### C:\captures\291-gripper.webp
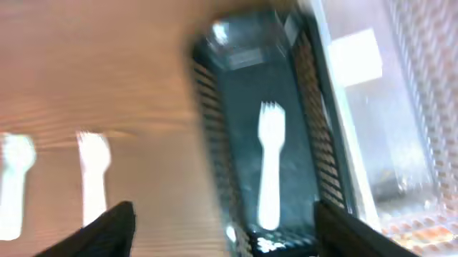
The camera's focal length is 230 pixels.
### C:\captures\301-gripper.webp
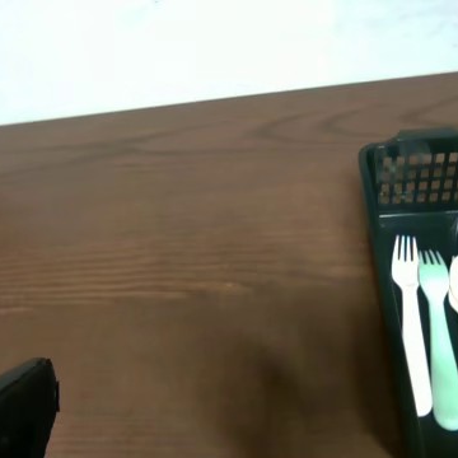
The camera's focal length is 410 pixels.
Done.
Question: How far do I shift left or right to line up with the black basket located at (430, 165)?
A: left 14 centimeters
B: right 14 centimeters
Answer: B

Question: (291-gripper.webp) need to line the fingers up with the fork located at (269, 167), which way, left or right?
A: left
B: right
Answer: B

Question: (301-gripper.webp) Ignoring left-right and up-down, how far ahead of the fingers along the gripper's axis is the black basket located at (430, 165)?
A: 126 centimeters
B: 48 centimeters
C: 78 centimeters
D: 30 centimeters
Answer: D

